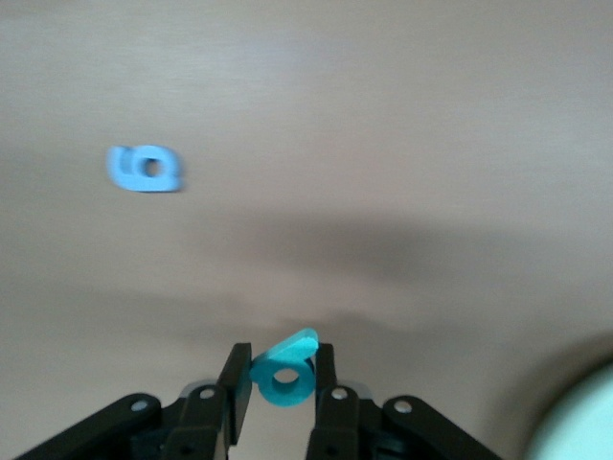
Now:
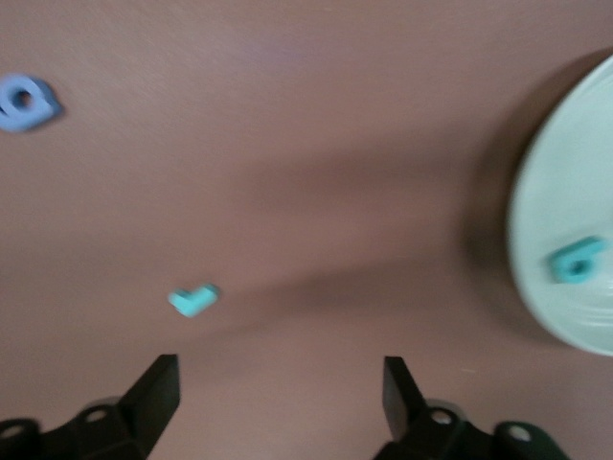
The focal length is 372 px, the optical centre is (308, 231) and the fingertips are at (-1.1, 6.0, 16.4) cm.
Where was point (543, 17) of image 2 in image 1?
out of view
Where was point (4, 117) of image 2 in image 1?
[127, 176]
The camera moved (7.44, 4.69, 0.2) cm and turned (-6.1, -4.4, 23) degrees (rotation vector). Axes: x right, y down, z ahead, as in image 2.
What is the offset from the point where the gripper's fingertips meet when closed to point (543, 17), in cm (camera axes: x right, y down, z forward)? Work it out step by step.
In image 1: out of view, so can't triangulate
Depth by eye: about 20.0 cm
Right of the camera: about 12.8 cm
Down from the camera: about -11.6 cm
Offset = (right, down, depth) - fingertips = (12.8, -11.6, 20.0) - (-1.1, 6.0, 16.4) = (13.9, -17.6, 3.6) cm
Between the fingers? no
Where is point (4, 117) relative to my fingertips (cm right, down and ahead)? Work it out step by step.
In image 1: (127, 176)
Lens distortion: small
With the camera's turn undone = (127, 176) rotated by (6.1, 4.4, -23) degrees = (144, 207)
Parallax in x = 144 - 4 = 140 px
Pixels from centre = 144 - 308 = -164 px
Depth = (focal length * move right - pixels from centre * move ahead) / parallax = (372 * 7.44 - (-164) * 0.2) / 140 = (2767.68 - (-32.8)) / 140 = 2800.48 / 140 = 20.0 cm
Right of the camera: about -16.6 cm
Down from the camera: about -6.2 cm
Offset = (right, down, depth) - fingertips = (-16.6, -6.2, 20.0) - (-1.1, 6.0, 16.4) = (-15.5, -12.2, 3.6) cm
Between the fingers? no
